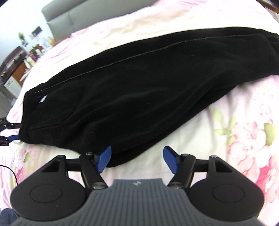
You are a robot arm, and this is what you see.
Operator: delta depth the spot at pixel (95, 47) vs the black pants at (130, 87)?
Robot: 26.6 centimetres
Operator: delta depth the spot at pixel (224, 112) vs the spot at pixel (214, 152)?
Robot: 3.2 centimetres
Operator: delta depth the spot at pixel (118, 86) vs the spot at pixel (129, 115)?
Robot: 3.0 centimetres
Operator: So how far away from us is the bed at (226, 111) in this picture?
Robot: 19.2 centimetres
Operator: How far away from the viewer does the spot at pixel (149, 132) sit?
Robot: 17.2 centimetres
